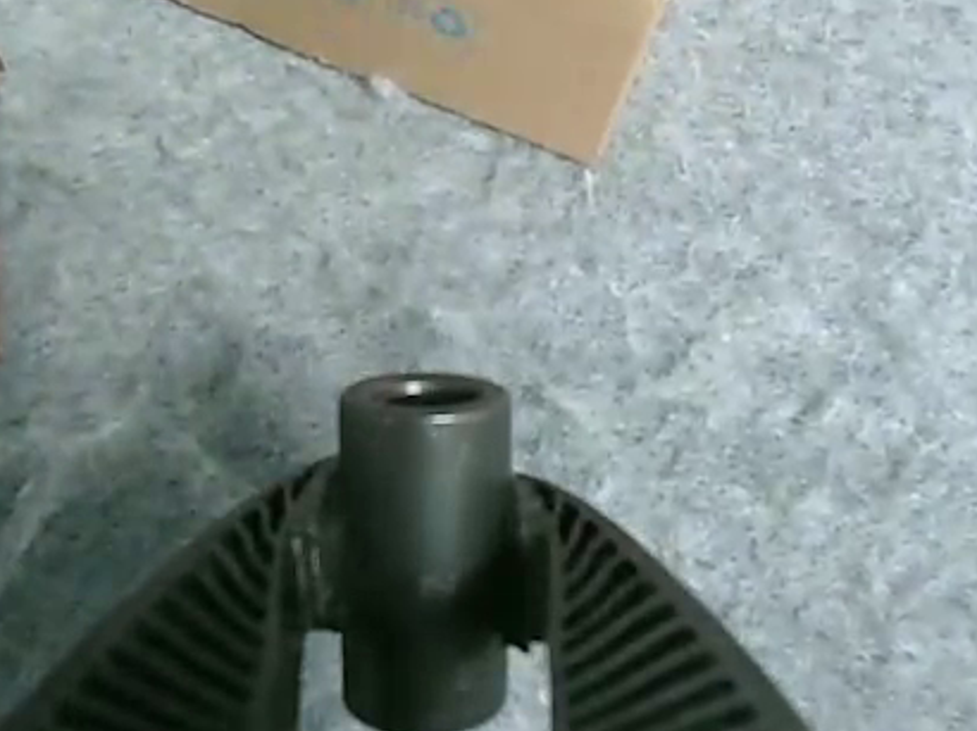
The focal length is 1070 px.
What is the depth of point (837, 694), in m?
0.180
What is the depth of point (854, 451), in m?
0.205
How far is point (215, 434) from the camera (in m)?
0.188
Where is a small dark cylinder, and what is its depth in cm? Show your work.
Location: (425, 486)
Endpoints: (344, 554), (506, 554)
Span in pixels = 506 - 344 = 162 px
Actual span ≈ 1.7 cm
Distance = focal length × actual span / span in pixels = 1070 × 1.7 / 162 = 11.2 cm
